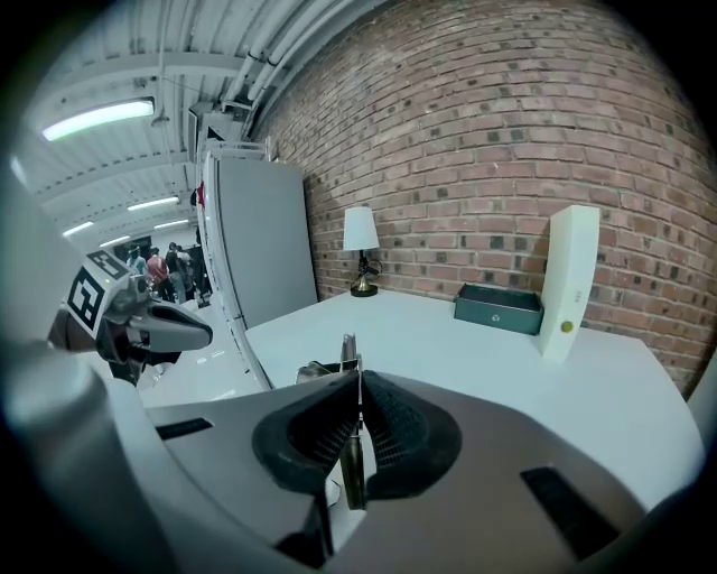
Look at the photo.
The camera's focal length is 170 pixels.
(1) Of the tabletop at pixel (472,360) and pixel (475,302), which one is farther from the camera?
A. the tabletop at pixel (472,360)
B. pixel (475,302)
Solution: B
